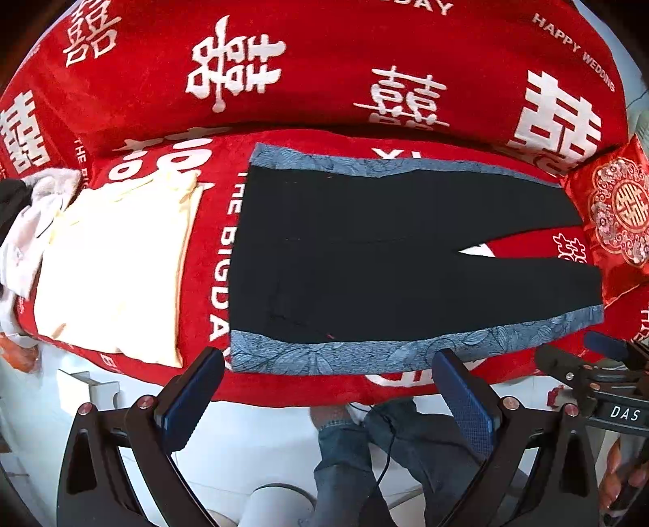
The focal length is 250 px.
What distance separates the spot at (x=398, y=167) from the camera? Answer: 42.7 cm
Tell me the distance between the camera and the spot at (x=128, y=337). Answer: 30.2 cm
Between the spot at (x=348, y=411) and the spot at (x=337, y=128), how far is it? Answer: 78.8 cm
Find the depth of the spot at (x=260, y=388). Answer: 33.3 cm
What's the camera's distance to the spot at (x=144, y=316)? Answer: 31.0 cm
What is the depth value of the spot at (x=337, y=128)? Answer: 47.0 cm
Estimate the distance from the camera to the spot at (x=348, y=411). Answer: 71.3 cm
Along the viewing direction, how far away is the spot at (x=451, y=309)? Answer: 32.7 cm
